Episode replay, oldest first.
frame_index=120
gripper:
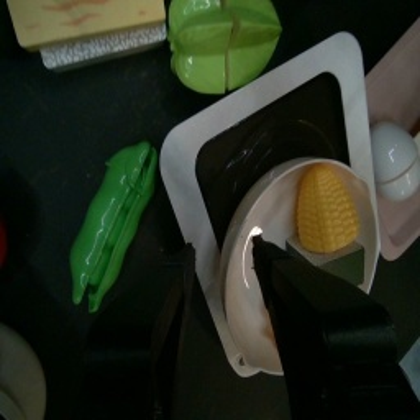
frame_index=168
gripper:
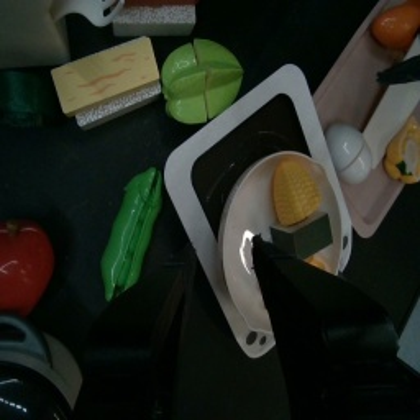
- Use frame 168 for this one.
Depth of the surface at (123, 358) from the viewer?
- 7.0 cm
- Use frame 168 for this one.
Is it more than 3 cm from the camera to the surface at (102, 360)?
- Yes
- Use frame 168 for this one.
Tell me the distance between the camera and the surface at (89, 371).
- 7.0 cm
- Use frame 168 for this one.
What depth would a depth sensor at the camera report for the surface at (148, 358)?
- 7.0 cm
